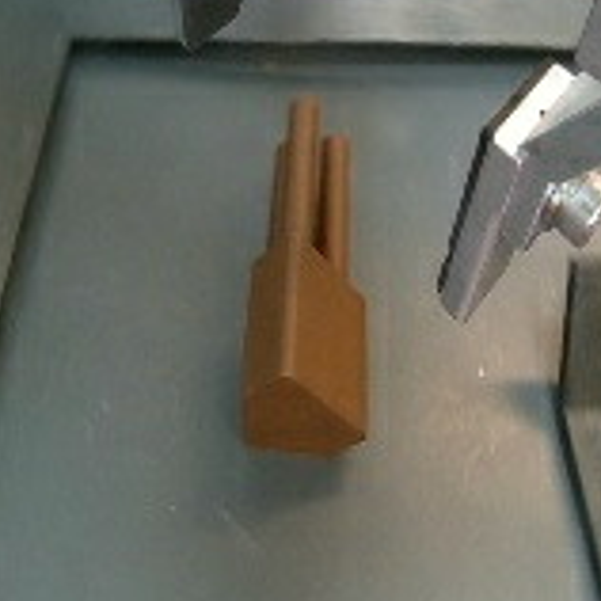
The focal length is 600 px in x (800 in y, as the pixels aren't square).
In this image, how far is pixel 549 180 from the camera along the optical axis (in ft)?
0.33

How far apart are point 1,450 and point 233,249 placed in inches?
3.98

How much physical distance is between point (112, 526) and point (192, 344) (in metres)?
0.06

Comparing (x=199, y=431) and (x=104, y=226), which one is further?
(x=104, y=226)

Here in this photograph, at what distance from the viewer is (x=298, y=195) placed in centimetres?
21.4

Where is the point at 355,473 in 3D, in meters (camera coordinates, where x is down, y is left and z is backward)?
(0.044, -0.019, -0.205)

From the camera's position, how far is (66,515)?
0.19 meters

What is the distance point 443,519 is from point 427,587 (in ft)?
0.06

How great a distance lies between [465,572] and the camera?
193 millimetres

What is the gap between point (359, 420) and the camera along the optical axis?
193mm

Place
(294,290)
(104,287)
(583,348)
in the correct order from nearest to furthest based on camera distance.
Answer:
(294,290), (583,348), (104,287)

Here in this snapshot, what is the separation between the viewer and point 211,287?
0.771 ft

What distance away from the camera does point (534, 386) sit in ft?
0.73

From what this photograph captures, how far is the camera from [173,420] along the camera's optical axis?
21.0cm

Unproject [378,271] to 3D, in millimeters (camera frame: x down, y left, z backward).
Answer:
(-9, -32, -243)

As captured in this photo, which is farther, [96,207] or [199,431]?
[96,207]

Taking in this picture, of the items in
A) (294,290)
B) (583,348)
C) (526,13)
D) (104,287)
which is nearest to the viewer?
(294,290)

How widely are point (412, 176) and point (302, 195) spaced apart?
0.07 meters

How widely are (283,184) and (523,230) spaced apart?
132 mm

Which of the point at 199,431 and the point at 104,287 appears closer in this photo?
the point at 199,431

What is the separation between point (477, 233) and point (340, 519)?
10.7 centimetres

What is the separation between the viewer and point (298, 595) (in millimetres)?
188

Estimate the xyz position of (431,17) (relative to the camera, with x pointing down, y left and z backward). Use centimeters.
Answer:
(-10.5, -6.5, -28.9)
